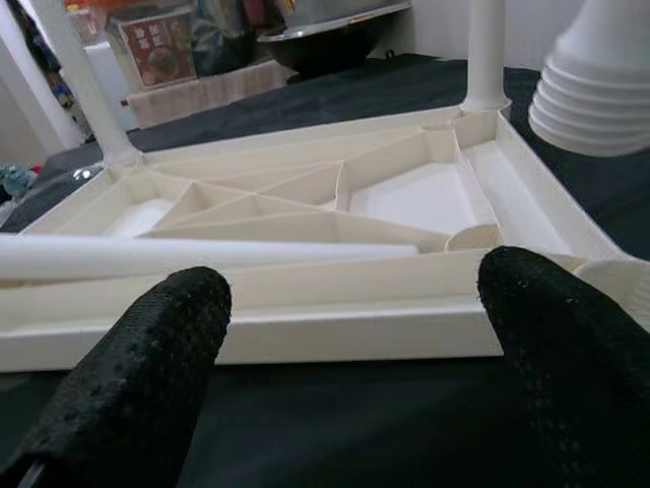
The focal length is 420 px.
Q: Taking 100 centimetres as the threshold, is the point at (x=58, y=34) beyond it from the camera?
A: No.
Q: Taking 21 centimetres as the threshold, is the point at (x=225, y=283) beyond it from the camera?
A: No.
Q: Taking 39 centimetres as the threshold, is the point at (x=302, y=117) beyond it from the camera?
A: Yes.
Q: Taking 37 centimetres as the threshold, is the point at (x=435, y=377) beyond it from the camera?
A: No.
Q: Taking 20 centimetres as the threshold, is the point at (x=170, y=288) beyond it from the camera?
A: No.
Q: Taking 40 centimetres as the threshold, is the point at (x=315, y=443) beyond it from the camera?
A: No.
